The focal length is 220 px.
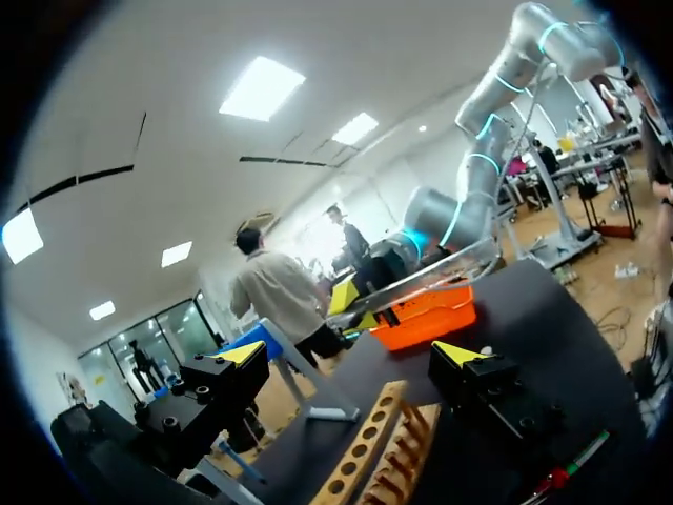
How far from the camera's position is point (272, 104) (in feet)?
5.167

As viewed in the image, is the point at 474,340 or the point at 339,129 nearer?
the point at 474,340

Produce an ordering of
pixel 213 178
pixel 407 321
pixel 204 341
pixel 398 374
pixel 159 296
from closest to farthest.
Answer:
pixel 398 374
pixel 407 321
pixel 213 178
pixel 159 296
pixel 204 341

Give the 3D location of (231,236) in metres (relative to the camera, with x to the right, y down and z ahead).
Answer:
(-2.322, -0.550, 4.041)

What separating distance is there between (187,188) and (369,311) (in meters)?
2.690

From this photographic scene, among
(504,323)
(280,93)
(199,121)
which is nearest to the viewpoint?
(504,323)

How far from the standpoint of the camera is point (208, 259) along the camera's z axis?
168.44 inches

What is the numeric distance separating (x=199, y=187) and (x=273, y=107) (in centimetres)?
129.9

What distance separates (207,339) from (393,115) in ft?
21.241

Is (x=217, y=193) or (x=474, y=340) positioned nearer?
(x=474, y=340)

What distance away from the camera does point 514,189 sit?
350.2cm

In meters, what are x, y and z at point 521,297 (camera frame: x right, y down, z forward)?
(0.424, 0.082, 0.422)

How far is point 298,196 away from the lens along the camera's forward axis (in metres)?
4.297

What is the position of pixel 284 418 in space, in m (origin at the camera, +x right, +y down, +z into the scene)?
(-0.649, 1.589, 1.832)

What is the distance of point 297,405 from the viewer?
78.49 inches

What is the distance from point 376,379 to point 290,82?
2.137m

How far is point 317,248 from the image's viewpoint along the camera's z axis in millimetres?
5662

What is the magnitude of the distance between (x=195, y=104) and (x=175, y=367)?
214.92 inches

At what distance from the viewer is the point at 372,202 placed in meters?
5.439

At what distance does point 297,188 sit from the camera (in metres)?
3.907

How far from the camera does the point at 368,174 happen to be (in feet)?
16.349

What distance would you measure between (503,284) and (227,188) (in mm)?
3057
